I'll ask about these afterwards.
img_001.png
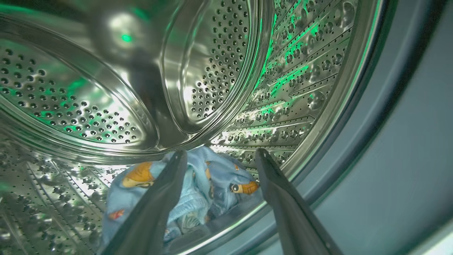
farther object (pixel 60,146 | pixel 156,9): pixel 60,146
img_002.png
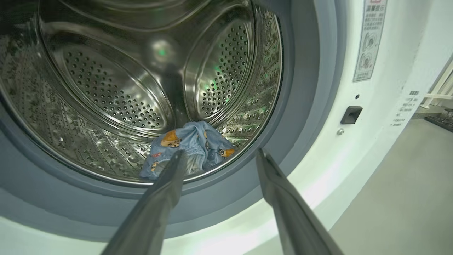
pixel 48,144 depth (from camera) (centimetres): 20.4
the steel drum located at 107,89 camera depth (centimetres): 46.1
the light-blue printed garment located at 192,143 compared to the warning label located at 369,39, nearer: warning label
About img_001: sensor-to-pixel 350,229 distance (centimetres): 10.9
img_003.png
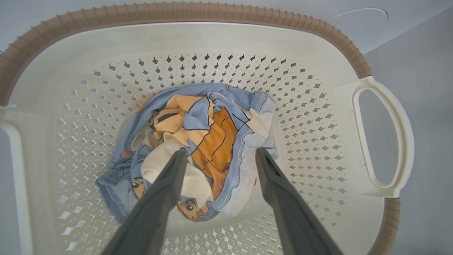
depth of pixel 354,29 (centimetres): 23.6
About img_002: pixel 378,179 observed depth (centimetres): 77.5
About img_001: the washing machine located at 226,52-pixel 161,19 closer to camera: pixel 161,19
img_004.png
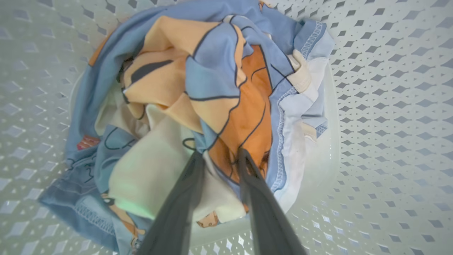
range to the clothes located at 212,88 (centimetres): 7.6
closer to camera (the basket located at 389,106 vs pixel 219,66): pixel 219,66
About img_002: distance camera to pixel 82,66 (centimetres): 41.3
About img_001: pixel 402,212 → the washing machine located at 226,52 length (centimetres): 35.1
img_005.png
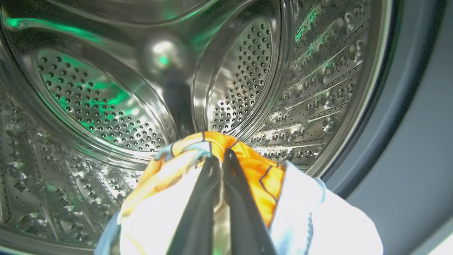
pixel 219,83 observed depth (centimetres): 39.5
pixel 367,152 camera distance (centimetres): 13.7
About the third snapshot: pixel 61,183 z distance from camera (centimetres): 12.9
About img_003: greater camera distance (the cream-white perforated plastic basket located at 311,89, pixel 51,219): cream-white perforated plastic basket located at 311,89
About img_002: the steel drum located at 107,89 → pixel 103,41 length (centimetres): 12.9
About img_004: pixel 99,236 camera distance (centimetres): 12.4
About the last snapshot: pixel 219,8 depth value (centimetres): 29.6
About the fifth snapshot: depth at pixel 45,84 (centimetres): 31.3
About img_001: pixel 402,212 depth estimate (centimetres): 8.8
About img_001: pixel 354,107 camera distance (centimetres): 12.1
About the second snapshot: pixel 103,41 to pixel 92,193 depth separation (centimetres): 18.1
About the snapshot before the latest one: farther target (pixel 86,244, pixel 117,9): pixel 86,244
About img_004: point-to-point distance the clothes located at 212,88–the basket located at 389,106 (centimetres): 15.5
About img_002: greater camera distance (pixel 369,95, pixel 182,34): pixel 182,34
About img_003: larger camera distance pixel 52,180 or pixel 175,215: pixel 175,215
